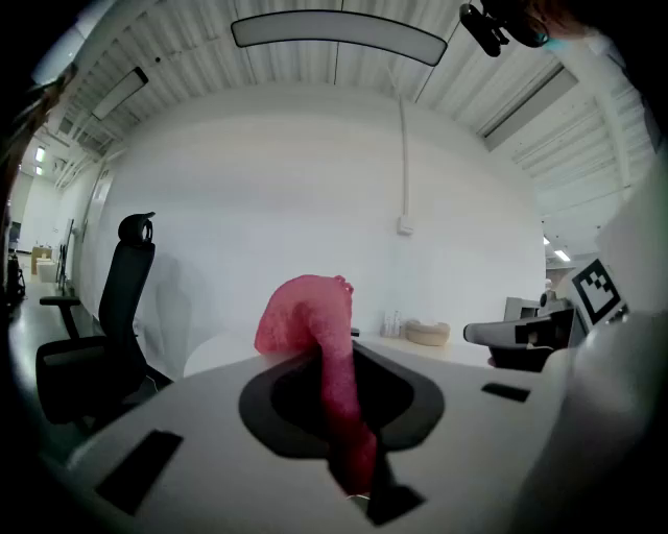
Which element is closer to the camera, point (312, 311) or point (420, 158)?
point (312, 311)

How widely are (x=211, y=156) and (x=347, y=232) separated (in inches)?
41.24

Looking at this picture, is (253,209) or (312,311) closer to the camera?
(312,311)

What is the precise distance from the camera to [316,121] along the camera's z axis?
2.702 ft

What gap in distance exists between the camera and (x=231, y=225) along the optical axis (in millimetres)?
738

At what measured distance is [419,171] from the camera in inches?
32.85

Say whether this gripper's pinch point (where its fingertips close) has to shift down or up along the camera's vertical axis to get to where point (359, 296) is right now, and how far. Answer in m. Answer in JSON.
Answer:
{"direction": "down", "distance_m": 0.097}

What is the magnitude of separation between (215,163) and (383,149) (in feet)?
3.533

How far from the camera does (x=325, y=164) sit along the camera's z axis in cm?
79.8

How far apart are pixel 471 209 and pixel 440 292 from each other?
2.096 feet

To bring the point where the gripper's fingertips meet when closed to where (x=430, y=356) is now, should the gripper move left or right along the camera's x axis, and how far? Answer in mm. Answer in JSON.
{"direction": "right", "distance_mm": 367}

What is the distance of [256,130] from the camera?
2.603 ft

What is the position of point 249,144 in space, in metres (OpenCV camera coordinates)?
(-0.546, -0.779, 0.782)

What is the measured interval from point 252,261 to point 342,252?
0.457 m

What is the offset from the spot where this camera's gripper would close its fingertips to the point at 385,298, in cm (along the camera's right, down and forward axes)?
(24.4, 11.2, 65.1)

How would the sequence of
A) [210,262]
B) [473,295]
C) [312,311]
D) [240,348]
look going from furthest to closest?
[473,295] > [210,262] > [240,348] > [312,311]

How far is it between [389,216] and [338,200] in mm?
285

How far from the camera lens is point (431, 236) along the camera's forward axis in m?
0.807

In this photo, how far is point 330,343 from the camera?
89mm

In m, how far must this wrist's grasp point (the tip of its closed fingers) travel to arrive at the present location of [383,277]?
0.699

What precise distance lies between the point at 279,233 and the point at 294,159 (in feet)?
1.502

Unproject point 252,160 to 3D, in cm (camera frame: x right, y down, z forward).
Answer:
(-50.1, -63.8, 77.5)

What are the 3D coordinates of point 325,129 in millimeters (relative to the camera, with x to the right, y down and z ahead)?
(-66, -874, 820)

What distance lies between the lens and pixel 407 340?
67.4 centimetres

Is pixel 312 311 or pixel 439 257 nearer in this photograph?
pixel 312 311

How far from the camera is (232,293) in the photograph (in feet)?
2.337

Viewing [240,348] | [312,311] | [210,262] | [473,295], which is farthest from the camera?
[473,295]
